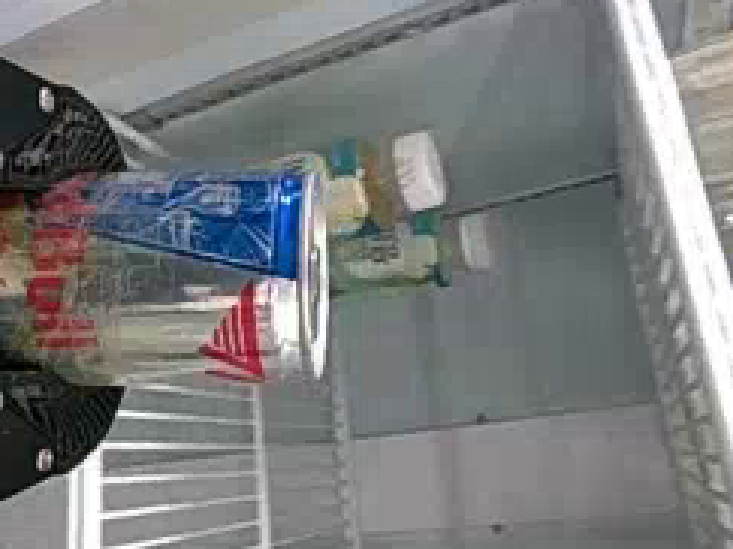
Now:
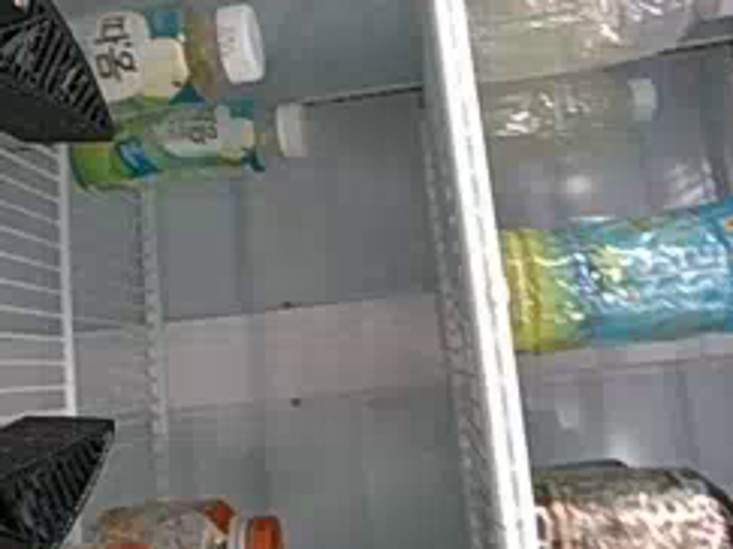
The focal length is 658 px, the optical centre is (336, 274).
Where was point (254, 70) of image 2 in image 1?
[436, 197]
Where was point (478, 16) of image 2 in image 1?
[692, 114]
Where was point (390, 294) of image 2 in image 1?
[599, 406]
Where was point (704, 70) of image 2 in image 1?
out of view
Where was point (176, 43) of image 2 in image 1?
[354, 180]
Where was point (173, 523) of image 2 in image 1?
out of view
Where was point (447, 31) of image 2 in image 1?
[663, 142]
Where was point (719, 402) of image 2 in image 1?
out of view
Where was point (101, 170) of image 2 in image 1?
hidden
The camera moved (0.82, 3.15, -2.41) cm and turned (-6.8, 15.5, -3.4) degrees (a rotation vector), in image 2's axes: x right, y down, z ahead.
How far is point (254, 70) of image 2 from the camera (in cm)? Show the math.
Same point in image 1: (436, 197)
Lens distortion: small
Without the rotation = (436, 197) rotated by (6.8, -15.5, 3.4) degrees = (264, 117)
Shift in y = 117 - 70 = 47 px
Pixels from centre = 117 - 274 = -157 px
Depth = (focal length × move down - pixels from centre × move ahead) / shift = (658 × 3.15 - (-157) × (-2.41)) / 47 = (2072.7 - 378.37) / 47 = 1694.33 / 47 = 36.0 cm
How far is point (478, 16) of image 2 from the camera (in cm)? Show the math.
Same point in image 1: (692, 114)
Lens distortion: small
Without the rotation = (692, 114) rotated by (6.8, -15.5, 3.4) degrees = (504, 64)
Shift in y = 64 - 16 = 48 px
Pixels from centre = 64 - 274 = -210 px
Depth = (focal length × move down - pixels from centre × move ahead) / shift = (658 × 3.15 - (-210) × (-2.41)) / 48 = (2072.7 - 506.1) / 48 = 1566.6 / 48 = 32.6 cm
